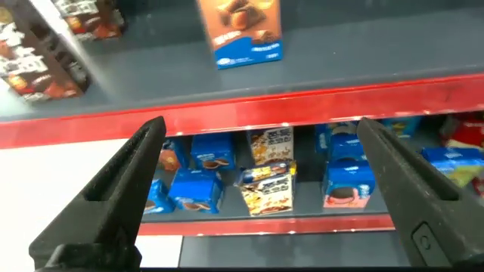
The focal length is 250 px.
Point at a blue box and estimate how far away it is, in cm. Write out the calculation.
Pixel: (212, 146)
Edges: (191, 152), (233, 150)
Size in pixels = √((233 − 191)² + (152 − 150)²) = 42 px
True size ≈ 11.4 cm
Distance = focal length × true size / size in pixels = 250 × 11.4 / 42 = 67.9 cm
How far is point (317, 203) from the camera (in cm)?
62.4
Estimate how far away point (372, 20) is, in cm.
35.2
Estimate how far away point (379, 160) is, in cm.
10.4
